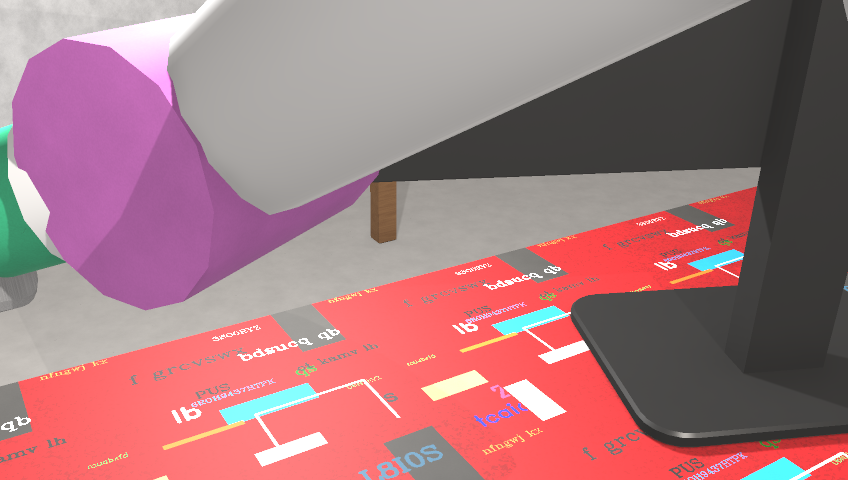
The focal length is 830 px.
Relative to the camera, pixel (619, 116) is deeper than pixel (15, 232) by 0.120 m.
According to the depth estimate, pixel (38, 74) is 0.301 m from the camera.
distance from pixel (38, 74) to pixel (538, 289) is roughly 0.422 m
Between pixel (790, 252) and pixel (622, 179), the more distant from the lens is pixel (622, 179).
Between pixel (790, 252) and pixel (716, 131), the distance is 0.086 m.
